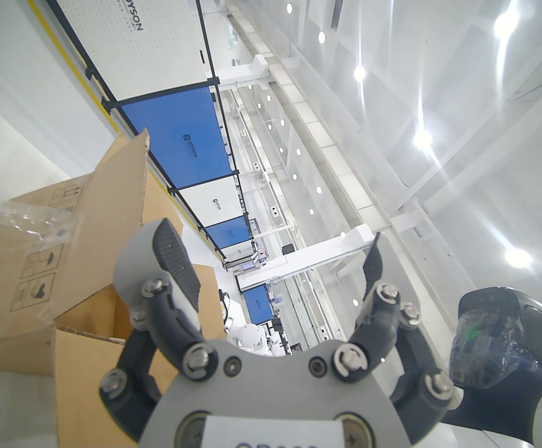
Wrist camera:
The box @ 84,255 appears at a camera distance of 0.2 m.
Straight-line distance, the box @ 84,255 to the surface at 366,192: 5.9 m.
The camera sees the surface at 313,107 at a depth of 6.2 m.
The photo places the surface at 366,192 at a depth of 5.4 m.
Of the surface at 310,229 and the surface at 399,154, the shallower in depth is the surface at 399,154.
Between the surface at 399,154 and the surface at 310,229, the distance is 3.7 m.
